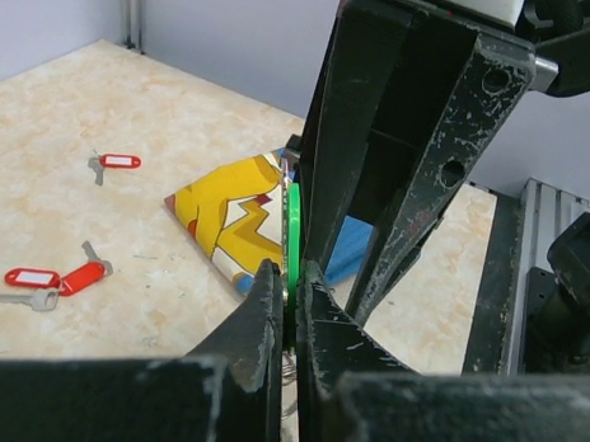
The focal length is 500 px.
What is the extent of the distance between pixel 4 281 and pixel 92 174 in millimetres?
175

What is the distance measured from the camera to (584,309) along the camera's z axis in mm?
441

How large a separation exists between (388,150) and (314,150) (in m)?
0.03

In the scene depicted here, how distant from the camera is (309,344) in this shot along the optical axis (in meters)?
0.09

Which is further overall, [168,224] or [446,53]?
[168,224]

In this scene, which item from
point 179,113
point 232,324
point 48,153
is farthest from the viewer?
point 179,113

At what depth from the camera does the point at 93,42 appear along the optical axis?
838 mm

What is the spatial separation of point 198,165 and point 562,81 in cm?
47.4

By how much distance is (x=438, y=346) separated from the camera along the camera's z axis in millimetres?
497

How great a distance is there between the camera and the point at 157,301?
472mm

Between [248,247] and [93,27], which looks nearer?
[248,247]

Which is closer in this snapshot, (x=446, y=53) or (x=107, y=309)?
(x=446, y=53)

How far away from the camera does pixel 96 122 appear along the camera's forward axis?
2.193 ft

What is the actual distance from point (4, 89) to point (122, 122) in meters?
0.18

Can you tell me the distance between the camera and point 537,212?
0.70 metres

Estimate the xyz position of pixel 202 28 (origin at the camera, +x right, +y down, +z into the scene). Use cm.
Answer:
(-15.9, -33.2, 84.5)

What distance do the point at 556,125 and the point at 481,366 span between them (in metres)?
0.40

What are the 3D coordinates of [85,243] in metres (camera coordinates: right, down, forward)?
(-0.215, 0.023, 0.507)

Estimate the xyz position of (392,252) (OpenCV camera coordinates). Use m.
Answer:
(0.033, 0.011, 0.170)

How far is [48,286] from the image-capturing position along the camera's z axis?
1.497 feet

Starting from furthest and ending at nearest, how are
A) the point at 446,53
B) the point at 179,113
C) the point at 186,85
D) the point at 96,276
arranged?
the point at 186,85
the point at 179,113
the point at 96,276
the point at 446,53

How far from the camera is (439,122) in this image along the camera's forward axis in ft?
0.53

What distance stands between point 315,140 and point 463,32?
0.210ft
